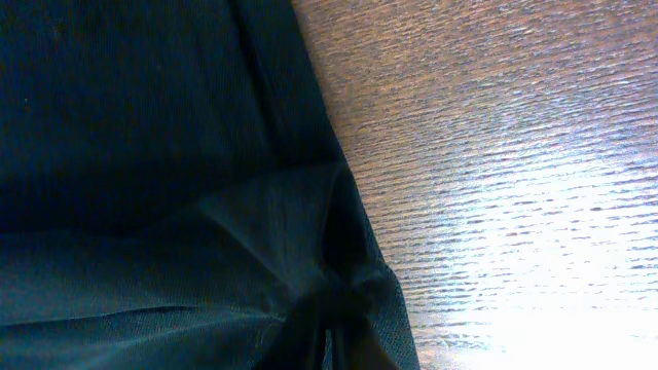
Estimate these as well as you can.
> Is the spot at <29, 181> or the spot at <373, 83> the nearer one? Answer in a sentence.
Of the spot at <29, 181> and the spot at <373, 83>, the lower depth value goes to the spot at <373, 83>.
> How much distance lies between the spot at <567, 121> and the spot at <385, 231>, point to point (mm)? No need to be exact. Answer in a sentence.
The vector from the spot at <567, 121> to the spot at <385, 231> has a length of 62 mm.
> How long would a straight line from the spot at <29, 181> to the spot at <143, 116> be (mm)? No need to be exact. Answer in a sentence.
Going straight from the spot at <29, 181> to the spot at <143, 116> covers 59 mm.
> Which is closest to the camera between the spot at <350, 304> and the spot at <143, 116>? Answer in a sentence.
Out of the spot at <350, 304> and the spot at <143, 116>, closest to the camera is the spot at <350, 304>.
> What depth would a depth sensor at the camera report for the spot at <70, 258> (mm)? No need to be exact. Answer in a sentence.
The estimated depth of the spot at <70, 258> from the camera is 126 mm.
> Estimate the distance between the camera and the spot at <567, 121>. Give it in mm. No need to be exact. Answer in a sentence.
In this image, the depth of the spot at <567, 121> is roughly 94 mm.
